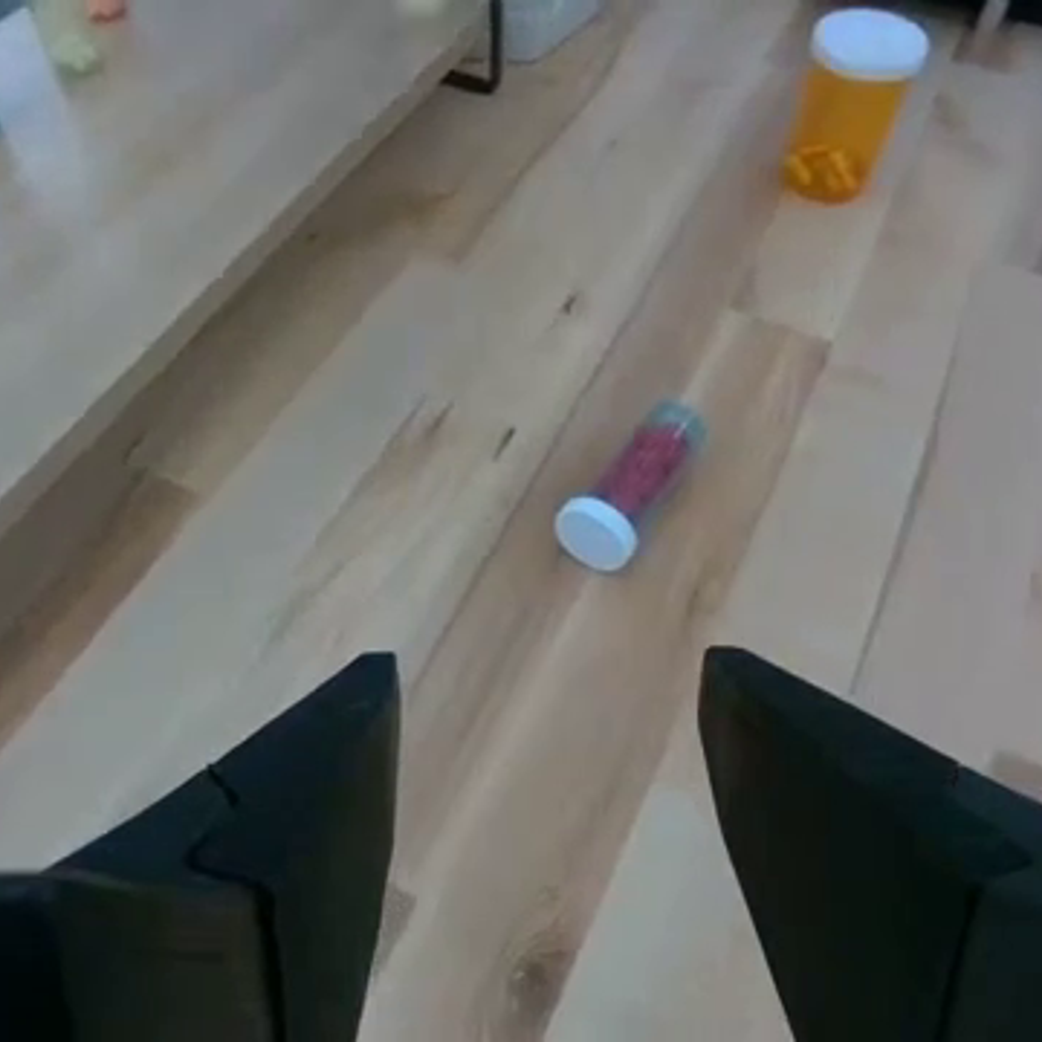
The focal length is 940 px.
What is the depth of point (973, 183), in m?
0.430
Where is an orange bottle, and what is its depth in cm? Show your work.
Location: (869, 44)
Edges: (805, 84), (892, 124)
Size in the image = √((892 − 805)² + (124 − 84)²) = 96 px
Real size ≈ 4.0 cm
Depth = focal length × real size / size in the image = 940 × 4.0 / 96 = 39.2 cm
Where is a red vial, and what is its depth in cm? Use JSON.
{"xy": [606, 516], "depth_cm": 29.6}
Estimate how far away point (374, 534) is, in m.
0.321
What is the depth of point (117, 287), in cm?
32.5
